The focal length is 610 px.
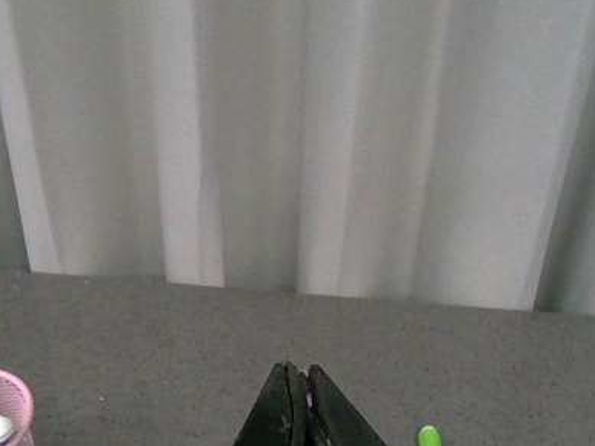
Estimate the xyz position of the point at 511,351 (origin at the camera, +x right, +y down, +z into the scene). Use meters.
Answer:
(0.190, 0.115, 0.565)

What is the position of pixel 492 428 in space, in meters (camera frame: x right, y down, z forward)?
(0.148, 0.157, 0.476)

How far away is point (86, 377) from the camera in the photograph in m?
0.502

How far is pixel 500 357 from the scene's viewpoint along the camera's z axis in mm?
555

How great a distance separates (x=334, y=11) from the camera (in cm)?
52.4

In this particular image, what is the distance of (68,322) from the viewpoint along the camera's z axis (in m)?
0.569

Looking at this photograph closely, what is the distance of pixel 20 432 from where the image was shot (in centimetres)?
31.0

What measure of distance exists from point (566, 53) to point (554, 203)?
0.134m

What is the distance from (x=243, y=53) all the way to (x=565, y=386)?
39.7cm

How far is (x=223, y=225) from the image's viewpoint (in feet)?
2.051

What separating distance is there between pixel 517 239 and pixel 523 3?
0.207 meters

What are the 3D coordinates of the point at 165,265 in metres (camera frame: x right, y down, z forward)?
(-0.144, 0.046, 0.655)

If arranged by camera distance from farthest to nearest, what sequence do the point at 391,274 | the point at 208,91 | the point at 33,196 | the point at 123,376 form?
the point at 391,274 > the point at 33,196 > the point at 208,91 > the point at 123,376

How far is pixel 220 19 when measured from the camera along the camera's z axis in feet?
1.742

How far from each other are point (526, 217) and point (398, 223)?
4.65 inches

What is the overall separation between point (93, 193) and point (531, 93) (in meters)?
0.422

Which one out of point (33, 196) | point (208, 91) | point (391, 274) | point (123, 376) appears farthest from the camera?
point (391, 274)

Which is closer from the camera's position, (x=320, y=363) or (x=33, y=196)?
(x=320, y=363)

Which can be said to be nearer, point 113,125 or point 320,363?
point 320,363

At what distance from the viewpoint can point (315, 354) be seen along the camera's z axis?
1.791ft

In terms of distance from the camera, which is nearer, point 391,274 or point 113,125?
point 113,125

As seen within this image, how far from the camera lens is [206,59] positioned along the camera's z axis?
21.10 inches

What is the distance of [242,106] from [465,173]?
215 mm
